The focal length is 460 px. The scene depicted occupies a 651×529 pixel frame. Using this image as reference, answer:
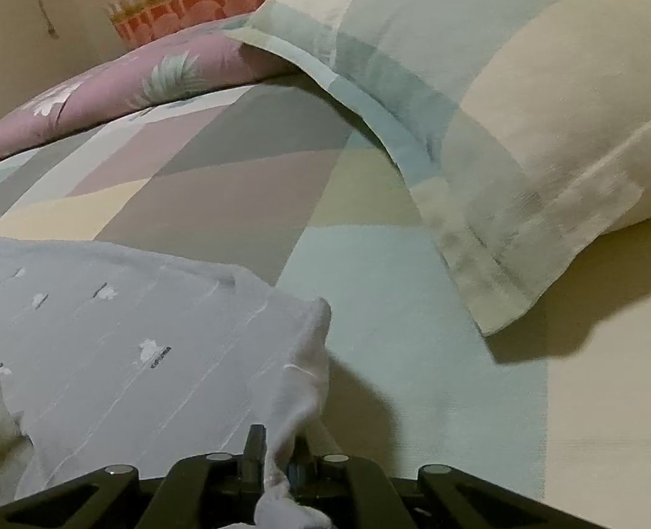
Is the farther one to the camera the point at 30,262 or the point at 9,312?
the point at 30,262

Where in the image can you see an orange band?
(186, 12)

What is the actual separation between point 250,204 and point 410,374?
0.236 m

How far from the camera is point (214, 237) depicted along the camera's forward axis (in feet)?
1.250

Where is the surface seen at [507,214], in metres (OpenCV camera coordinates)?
(0.091, -0.027, 0.219)

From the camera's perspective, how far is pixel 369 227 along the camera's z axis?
0.338 m

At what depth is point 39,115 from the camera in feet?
3.111

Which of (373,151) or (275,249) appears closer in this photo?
(275,249)

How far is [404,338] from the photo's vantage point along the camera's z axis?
249 millimetres

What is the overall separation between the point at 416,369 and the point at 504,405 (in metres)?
0.050

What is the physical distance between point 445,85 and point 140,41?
8.948 feet

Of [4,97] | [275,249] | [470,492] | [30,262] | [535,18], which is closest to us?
[470,492]

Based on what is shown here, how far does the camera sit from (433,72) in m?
0.293

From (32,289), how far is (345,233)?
32.5 centimetres

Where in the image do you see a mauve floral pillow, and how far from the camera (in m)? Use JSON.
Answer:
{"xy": [95, 97], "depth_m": 0.874}

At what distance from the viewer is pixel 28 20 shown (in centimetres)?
202.6

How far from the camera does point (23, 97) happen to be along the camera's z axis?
2049 mm

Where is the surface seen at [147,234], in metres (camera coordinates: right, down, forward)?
(-0.167, -0.031, 0.418)

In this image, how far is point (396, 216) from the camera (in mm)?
342
